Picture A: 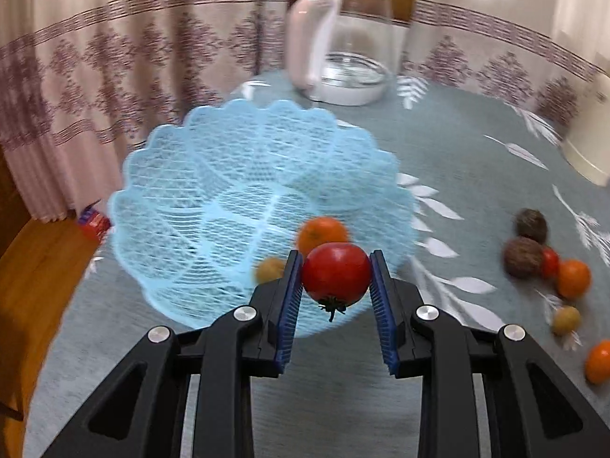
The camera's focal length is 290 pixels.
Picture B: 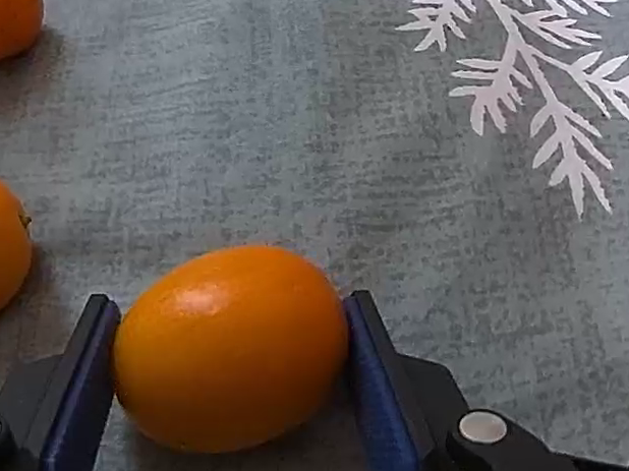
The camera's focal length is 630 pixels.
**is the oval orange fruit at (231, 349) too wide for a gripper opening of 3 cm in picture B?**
Yes

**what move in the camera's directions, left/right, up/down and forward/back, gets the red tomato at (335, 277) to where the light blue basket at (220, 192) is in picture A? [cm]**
Left 10.2 cm / up 3.0 cm / forward 13.9 cm

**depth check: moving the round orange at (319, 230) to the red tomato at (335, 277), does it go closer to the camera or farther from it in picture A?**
Closer

